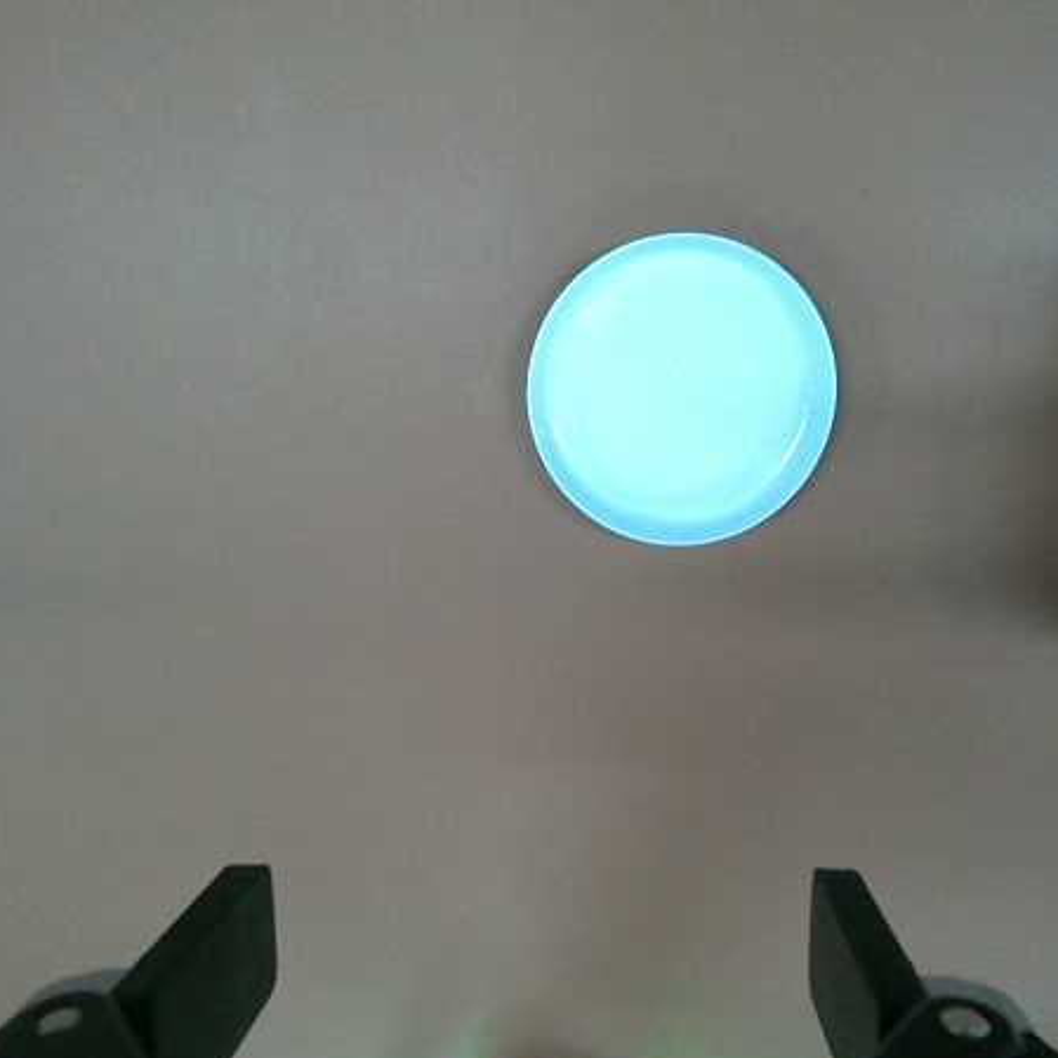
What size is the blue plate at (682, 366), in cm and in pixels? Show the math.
Real size ≈ 18.5 cm
Edges: (683, 234), (683, 545)
Size in the image = 545 - 234 = 311 px
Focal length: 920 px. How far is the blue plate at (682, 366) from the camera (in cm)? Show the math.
Distance = focal length * real size / size in the image = 920 * 18.5 / 311 = 54.7 cm
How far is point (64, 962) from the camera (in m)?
0.71
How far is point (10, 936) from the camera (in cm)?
70.2
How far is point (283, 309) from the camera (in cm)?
56.2
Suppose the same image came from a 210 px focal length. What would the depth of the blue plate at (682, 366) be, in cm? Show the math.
Distance = focal length * real size / size in the image = 210 * 18.5 / 311 = 12.5 cm
